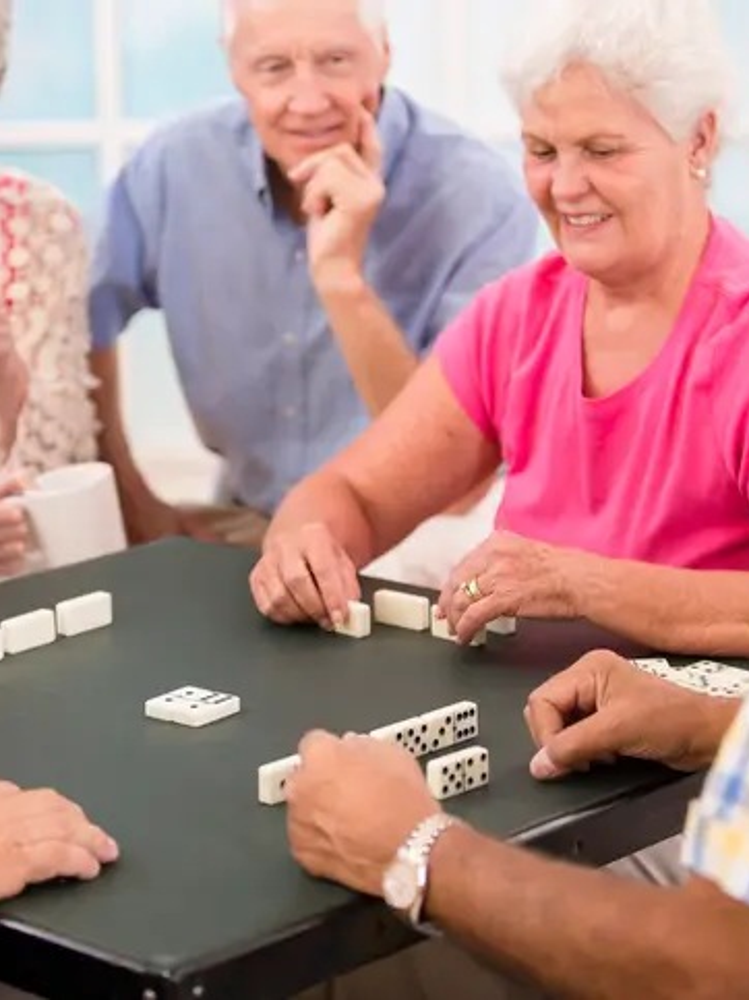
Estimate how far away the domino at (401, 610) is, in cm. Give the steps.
Edges: (372, 604), (430, 615)
True size ≈ 6.5 cm
Size in the image = √((430 - 372)² + (615 - 604)²) = 59 px
Focal length ≈ 2170 px
Depth = focal length × true size / size in the image = 2170 × 6.5 / 59 = 239.1 cm
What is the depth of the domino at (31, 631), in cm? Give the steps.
Edges: (3, 638), (56, 623)
True size ≈ 5.8 cm
Size in the image = √((56 - 3)² + (638 - 623)²) = 55 px
Depth = focal length × true size / size in the image = 2170 × 5.8 / 55 = 228.8 cm
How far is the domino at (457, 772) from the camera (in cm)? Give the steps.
Edges: (426, 783), (489, 761)
True size ≈ 5.7 cm
Size in the image = √((489 - 426)² + (783 - 761)²) = 67 px
Depth = focal length × true size / size in the image = 2170 × 5.7 / 67 = 184.6 cm
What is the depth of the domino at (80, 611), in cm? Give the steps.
Edges: (55, 622), (112, 605)
True size ≈ 6.6 cm
Size in the image = √((112 - 55)² + (622 - 605)²) = 59 px
Depth = focal length × true size / size in the image = 2170 × 6.6 / 59 = 242.7 cm
